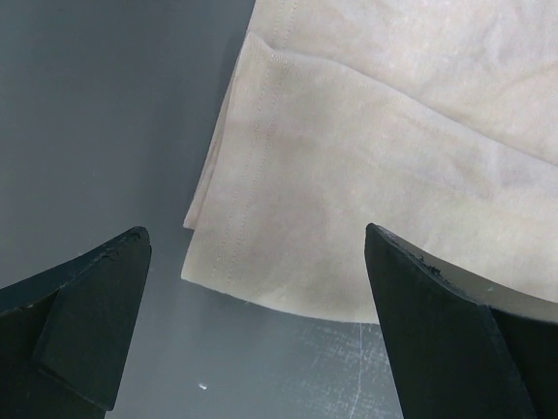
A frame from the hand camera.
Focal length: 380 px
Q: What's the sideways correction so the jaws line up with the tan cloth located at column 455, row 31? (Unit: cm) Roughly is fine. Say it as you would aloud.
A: right ten centimetres
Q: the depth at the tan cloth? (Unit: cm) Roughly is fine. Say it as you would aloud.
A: twenty centimetres
